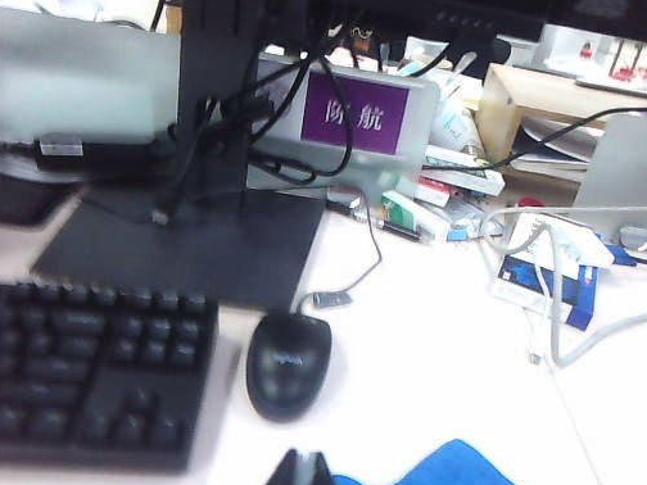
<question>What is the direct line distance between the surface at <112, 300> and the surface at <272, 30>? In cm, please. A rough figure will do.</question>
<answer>28 cm</answer>
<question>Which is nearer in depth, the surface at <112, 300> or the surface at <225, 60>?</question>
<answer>the surface at <112, 300></answer>
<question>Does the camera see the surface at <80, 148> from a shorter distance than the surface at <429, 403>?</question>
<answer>no</answer>
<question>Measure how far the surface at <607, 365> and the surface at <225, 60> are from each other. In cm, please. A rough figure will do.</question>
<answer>45 cm</answer>
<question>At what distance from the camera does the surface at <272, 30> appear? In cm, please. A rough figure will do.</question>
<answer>53 cm</answer>
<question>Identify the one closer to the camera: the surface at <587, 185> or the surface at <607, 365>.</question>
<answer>the surface at <607, 365></answer>
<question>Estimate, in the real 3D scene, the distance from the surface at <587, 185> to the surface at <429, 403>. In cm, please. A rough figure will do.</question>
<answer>39 cm</answer>
